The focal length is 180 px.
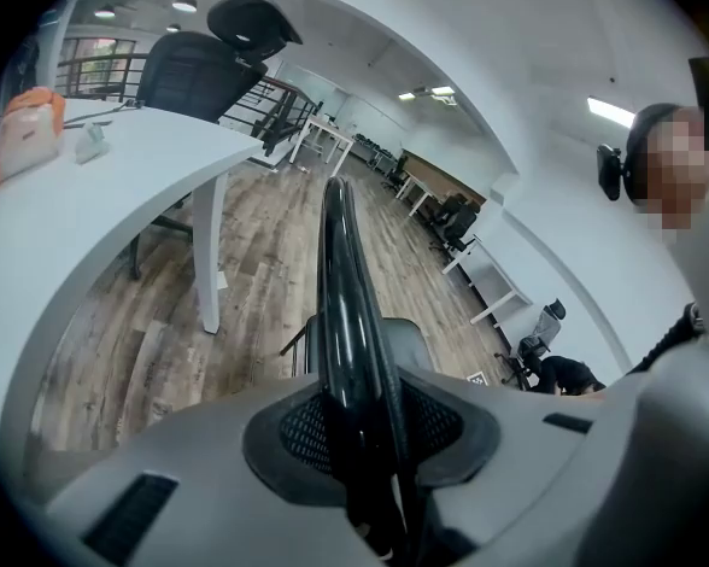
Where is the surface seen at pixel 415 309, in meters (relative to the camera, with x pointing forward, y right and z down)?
(1.609, 0.562, 0.242)

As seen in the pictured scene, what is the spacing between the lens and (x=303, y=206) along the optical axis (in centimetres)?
175.9

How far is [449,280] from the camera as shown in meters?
2.57

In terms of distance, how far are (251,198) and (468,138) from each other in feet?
17.26

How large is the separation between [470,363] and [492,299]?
1747 millimetres

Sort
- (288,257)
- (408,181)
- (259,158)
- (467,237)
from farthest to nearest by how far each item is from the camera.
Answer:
1. (408,181)
2. (467,237)
3. (259,158)
4. (288,257)

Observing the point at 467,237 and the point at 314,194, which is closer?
the point at 314,194

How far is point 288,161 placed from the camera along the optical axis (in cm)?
245.9

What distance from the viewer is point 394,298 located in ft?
5.10

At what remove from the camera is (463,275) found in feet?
10.49

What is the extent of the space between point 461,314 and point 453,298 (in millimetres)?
261

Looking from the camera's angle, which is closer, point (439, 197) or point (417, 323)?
point (417, 323)

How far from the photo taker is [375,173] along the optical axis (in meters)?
5.65

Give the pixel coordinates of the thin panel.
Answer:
(346, 303)

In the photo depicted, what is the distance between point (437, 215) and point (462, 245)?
115.8 cm

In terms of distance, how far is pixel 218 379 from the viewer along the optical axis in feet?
1.94

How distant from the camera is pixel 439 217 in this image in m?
3.59

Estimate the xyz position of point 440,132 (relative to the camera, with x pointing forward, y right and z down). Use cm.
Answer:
(419.6, 258.9, -466.8)
